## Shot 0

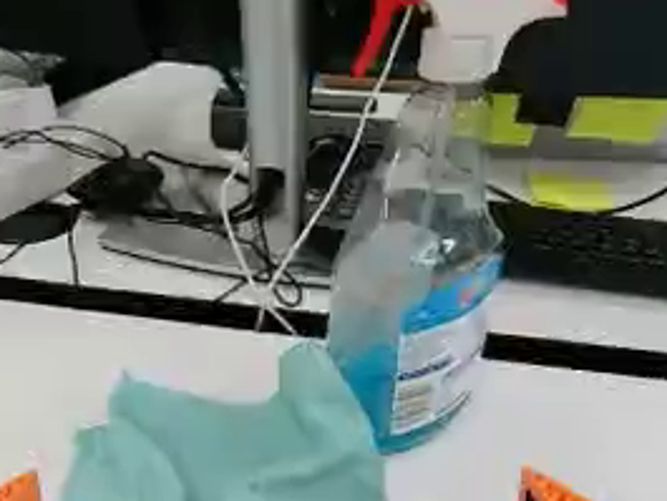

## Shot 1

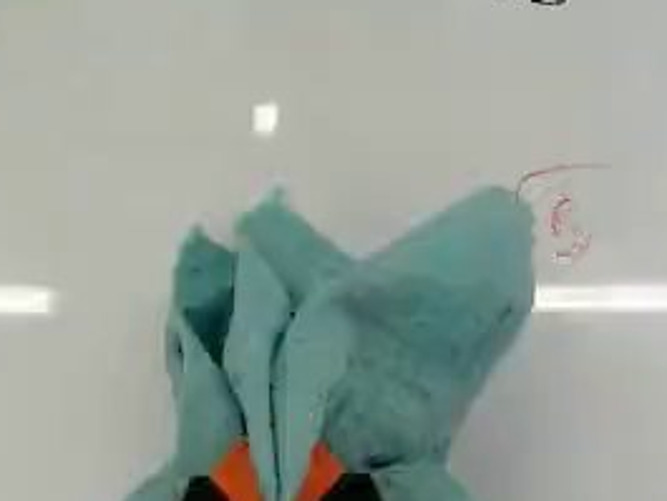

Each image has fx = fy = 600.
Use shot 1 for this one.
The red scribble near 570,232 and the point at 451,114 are 3.5 inches apart.
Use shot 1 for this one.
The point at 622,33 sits 14.7 inches from the camera.
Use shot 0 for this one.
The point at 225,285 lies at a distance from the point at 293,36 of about 7.7 inches.
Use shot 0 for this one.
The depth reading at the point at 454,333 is 13.1 inches.
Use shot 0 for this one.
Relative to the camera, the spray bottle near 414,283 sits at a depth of 12.3 inches.
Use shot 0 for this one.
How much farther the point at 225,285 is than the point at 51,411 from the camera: 5.3 inches.
